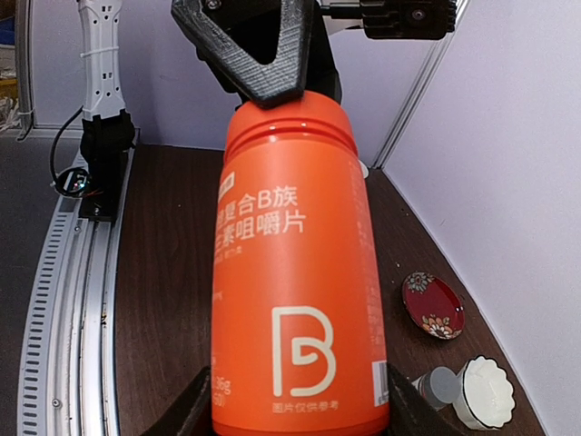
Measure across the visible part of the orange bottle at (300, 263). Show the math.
True span ≈ 4.6 cm
Endpoints: (214, 263), (375, 263)
Span in pixels = 375 − 214 = 161 px
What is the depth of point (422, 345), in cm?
47.7
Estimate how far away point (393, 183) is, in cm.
91.9
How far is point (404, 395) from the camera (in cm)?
6.9
